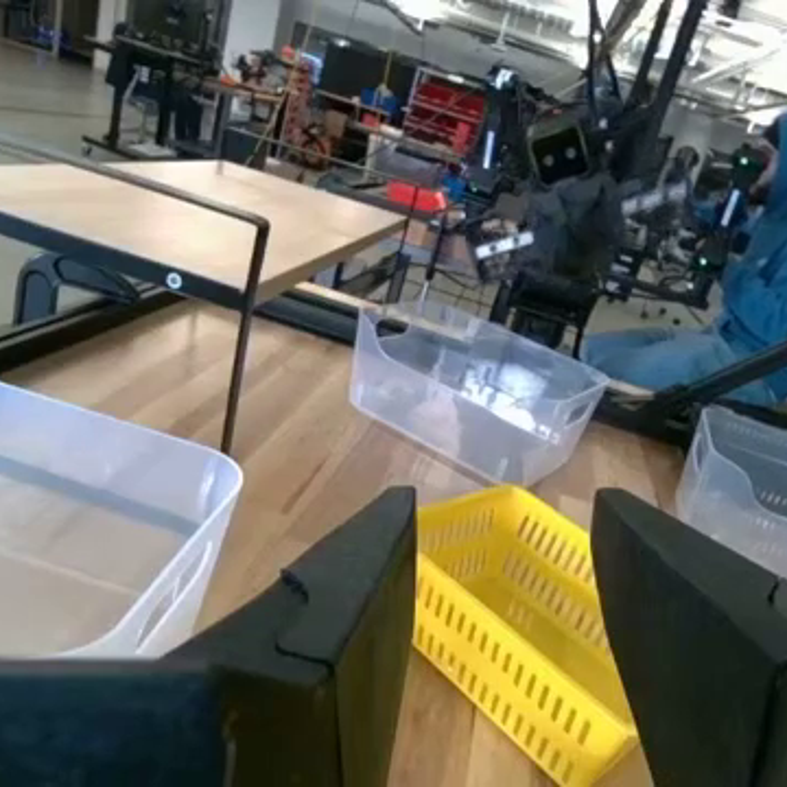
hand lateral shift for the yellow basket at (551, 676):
right: 3cm
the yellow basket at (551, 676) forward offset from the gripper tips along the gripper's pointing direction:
14cm
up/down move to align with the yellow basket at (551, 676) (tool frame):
down: 15cm
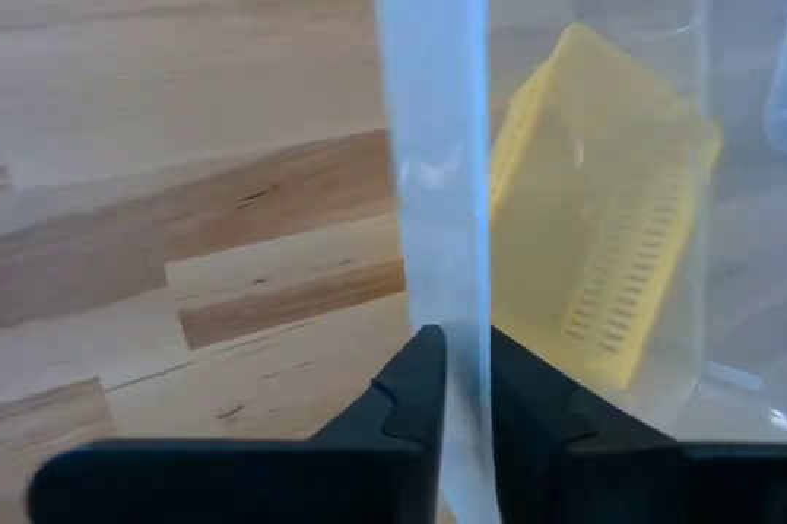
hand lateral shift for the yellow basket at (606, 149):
right: 10cm
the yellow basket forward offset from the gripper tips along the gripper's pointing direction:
21cm
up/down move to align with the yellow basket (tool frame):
up: 2cm
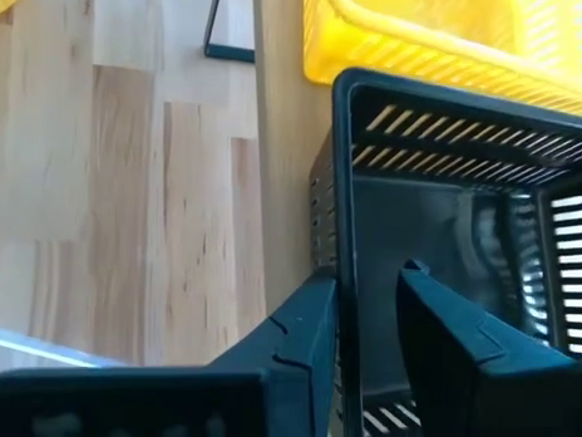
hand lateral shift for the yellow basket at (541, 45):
right: 10cm
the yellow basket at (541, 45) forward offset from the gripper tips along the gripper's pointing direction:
13cm
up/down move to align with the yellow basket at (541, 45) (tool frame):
up: 6cm
